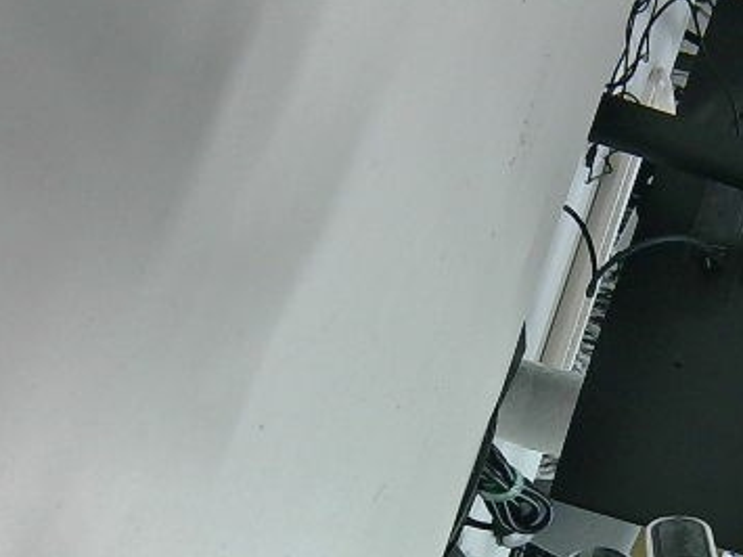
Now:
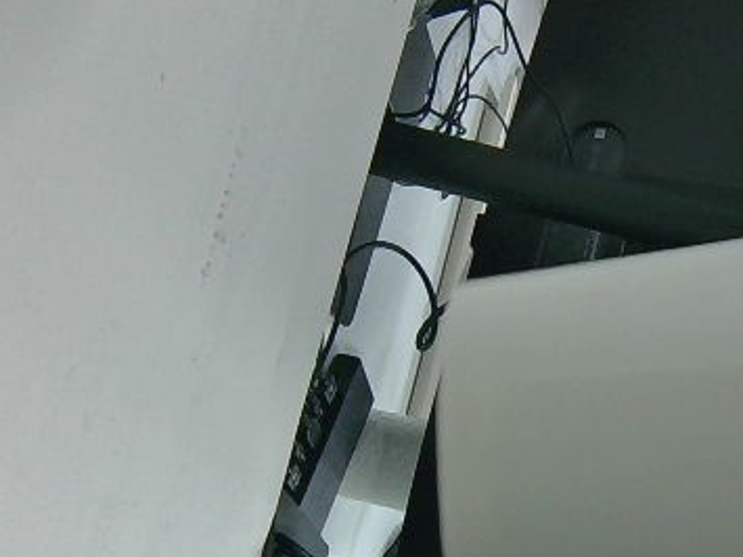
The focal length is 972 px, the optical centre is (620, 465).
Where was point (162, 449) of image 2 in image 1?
[466, 300]
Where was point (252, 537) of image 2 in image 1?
[486, 408]
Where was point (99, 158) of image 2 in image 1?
[488, 48]
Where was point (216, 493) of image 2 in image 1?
[480, 356]
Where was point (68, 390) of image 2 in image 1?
[440, 225]
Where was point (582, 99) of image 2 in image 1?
out of view
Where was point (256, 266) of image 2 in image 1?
[533, 172]
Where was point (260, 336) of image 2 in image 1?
[523, 233]
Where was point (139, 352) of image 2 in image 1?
[472, 214]
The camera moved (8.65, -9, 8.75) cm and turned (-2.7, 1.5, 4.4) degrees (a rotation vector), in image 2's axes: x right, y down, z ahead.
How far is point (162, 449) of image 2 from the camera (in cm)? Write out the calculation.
In image 1: (466, 300)
Lens distortion: small
Without the rotation = (466, 300) rotated by (2.7, -1.5, -4.4) degrees = (424, 265)
Disparity in x = 424 - 162 = 262 px
Pixels from centre = 424 - 620 = -196 px
Depth = (focal length × move right - pixels from centre × move ahead) / disparity = (972 × 8.65 - (-196) × 8.75) / 262 = (8407.8 - (-1715)) / 262 = 10122.8 / 262 = 38.6 cm
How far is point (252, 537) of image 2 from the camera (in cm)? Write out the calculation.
In image 1: (486, 408)
Lens distortion: small
Without the rotation = (486, 408) rotated by (2.7, -1.5, -4.4) degrees = (454, 373)
Disparity in x = 454 - 252 = 202 px
Pixels from centre = 454 - 620 = -166 px
Depth = (focal length × move right - pixels from centre × move ahead) / disparity = (972 × 8.65 - (-166) × 8.75) / 202 = (8407.8 - (-1452.5)) / 202 = 9860.3 / 202 = 48.8 cm
